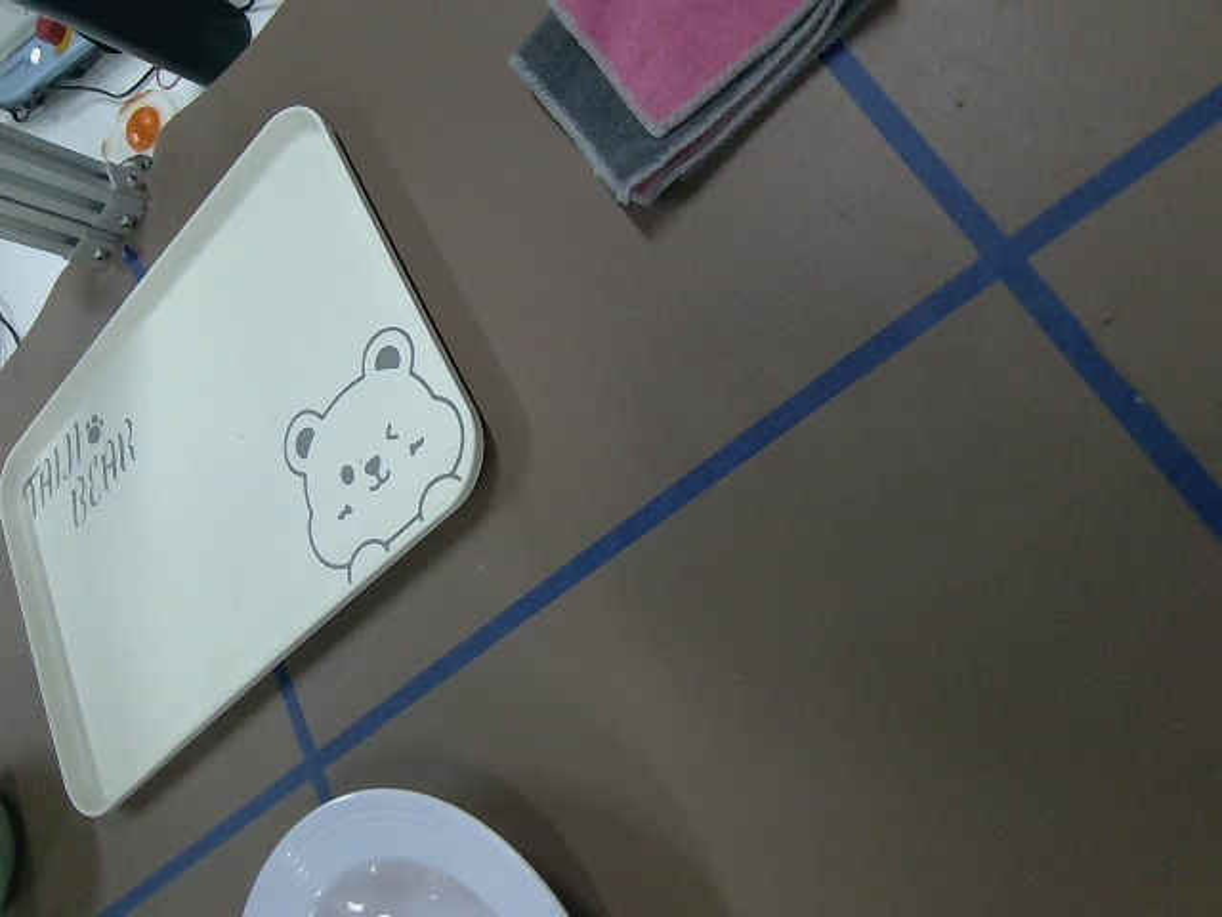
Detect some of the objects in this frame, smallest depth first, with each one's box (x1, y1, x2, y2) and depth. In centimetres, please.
1. pink and gray cloth: [510, 0, 871, 204], 36.9 cm
2. white bowl: [244, 789, 565, 917], 37.9 cm
3. white rectangular tray: [0, 109, 481, 816], 49.1 cm
4. dark green round object: [0, 800, 17, 906], 57.1 cm

